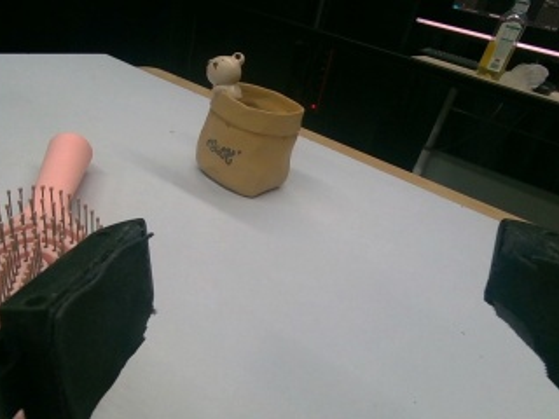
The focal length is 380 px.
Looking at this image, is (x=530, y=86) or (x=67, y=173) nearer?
(x=67, y=173)

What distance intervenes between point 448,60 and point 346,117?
21.10 inches

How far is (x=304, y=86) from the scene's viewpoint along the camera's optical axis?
1.85m

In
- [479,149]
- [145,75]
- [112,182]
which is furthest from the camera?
[479,149]

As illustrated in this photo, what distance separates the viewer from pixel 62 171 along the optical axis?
250mm

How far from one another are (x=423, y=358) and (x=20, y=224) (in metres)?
0.23

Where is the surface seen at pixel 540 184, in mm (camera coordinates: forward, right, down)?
(1489, 1047, -102)

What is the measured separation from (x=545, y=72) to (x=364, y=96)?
74.3cm

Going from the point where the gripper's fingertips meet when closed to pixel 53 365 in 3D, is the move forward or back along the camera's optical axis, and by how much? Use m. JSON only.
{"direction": "back", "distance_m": 0.056}

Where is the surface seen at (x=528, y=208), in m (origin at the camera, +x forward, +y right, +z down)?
(1.510, 1.011, -0.004)

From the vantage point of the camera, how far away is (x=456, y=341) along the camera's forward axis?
229 millimetres

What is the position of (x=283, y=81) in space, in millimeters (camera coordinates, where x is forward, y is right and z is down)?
(1551, 19, -525)

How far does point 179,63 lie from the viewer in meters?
1.48

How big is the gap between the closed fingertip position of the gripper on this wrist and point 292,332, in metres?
0.11

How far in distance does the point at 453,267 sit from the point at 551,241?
0.806 feet

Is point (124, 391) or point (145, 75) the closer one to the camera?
point (124, 391)

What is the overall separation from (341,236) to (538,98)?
92.9cm

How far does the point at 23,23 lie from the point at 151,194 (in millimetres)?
1165

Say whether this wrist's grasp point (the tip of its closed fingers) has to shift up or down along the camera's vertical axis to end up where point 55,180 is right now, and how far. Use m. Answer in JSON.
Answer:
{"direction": "up", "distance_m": 0.027}

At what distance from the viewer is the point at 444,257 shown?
0.31 metres

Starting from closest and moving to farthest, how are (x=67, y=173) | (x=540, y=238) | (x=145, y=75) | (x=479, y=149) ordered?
(x=540, y=238), (x=67, y=173), (x=145, y=75), (x=479, y=149)

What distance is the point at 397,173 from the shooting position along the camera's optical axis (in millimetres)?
517

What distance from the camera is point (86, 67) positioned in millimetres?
544

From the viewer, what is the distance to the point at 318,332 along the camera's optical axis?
0.21 metres

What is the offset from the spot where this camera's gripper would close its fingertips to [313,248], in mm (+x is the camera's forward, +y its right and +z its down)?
(170, 14, 21)

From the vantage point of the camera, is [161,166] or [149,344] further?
[161,166]

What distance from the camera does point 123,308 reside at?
7.4 centimetres
